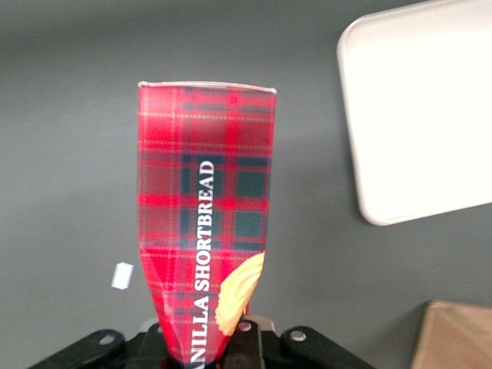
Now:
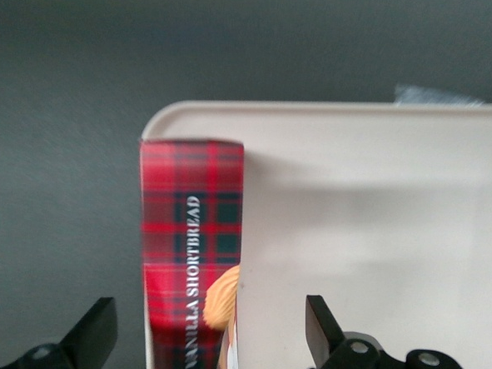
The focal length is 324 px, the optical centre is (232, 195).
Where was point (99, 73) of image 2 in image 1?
[306, 12]
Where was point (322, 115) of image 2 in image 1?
[433, 8]
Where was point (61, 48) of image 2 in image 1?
[284, 3]
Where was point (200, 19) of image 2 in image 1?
out of view
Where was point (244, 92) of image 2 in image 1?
[386, 5]
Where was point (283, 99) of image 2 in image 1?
[408, 4]
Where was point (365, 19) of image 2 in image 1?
out of view
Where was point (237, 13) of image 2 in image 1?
out of view
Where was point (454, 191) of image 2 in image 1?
out of view
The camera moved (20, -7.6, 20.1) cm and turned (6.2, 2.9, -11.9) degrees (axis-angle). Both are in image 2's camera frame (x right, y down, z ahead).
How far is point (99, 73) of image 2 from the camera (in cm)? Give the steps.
Match in image 1: (306, 12)
Lens distortion: small
Without the rotation = (306, 12) rotated by (-6.2, -2.9, 11.9) degrees = (316, 73)
Disparity in x = 316 - 99 = 217 px
Pixels from centre = 316 - 232 = 84 px
Depth = (focal length * move right - pixels from centre * move ahead) / disparity = (324 * 20 - 84 * 20.1) / 217 = (6480 - 1688.4) / 217 = 4791.6 / 217 = 22.1 cm
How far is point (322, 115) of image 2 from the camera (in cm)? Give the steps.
Match in image 1: (433, 8)
Lens distortion: small
Without the rotation = (433, 8) rotated by (-6.2, -2.9, 11.9) degrees = (430, 96)
Disparity in x = 430 - 322 = 108 px
Pixels from centre = 430 - 232 = 198 px
Depth = (focal length * move right - pixels from centre * move ahead) / disparity = (324 * 20 - 198 * 20.1) / 108 = (6480 - 3979.8) / 108 = 2500.2 / 108 = 23.1 cm
